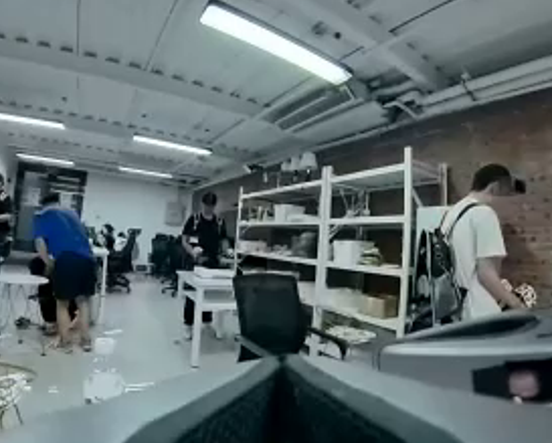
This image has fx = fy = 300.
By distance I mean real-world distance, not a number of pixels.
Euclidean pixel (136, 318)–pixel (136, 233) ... 83.6 inches.
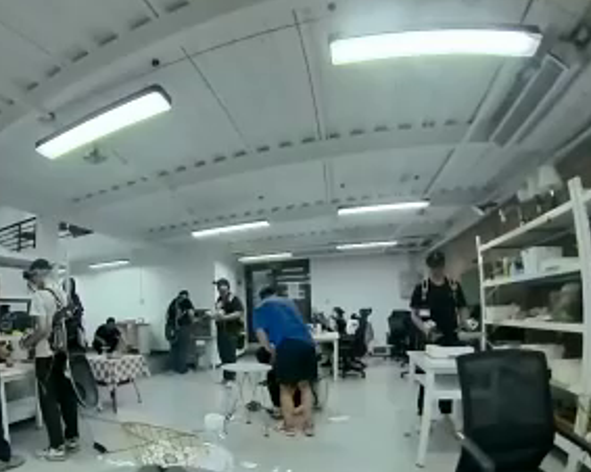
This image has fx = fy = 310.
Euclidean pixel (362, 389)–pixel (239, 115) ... 160.3 inches.
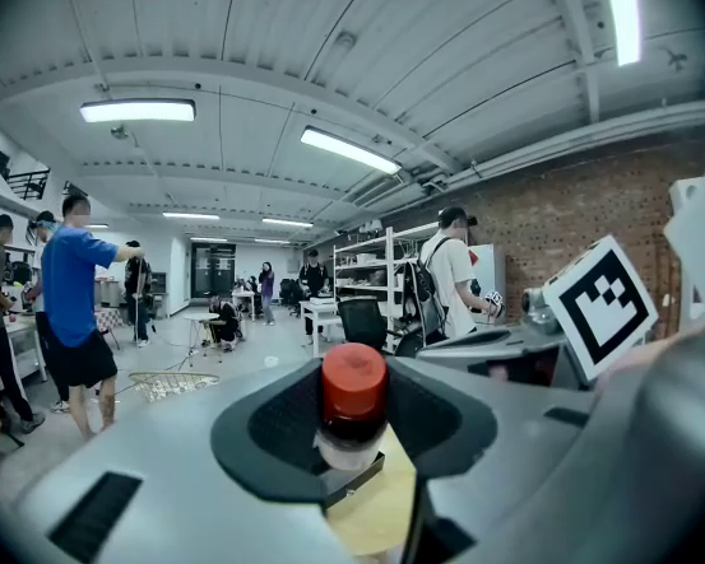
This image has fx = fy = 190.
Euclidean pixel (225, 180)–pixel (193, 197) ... 60.6 inches.
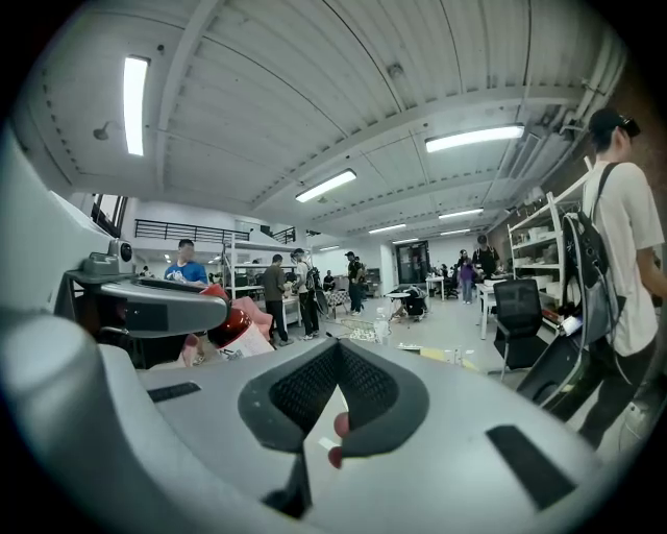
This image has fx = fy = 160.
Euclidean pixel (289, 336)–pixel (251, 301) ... 40.2 inches.
